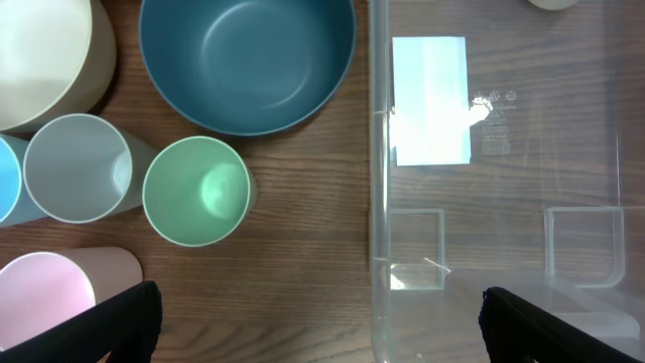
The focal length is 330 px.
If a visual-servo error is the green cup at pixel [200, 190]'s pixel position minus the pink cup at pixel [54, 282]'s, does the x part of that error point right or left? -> right
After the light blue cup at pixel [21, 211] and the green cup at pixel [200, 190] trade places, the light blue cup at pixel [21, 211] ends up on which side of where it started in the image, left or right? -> right
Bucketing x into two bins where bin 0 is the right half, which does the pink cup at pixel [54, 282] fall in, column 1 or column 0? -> column 1
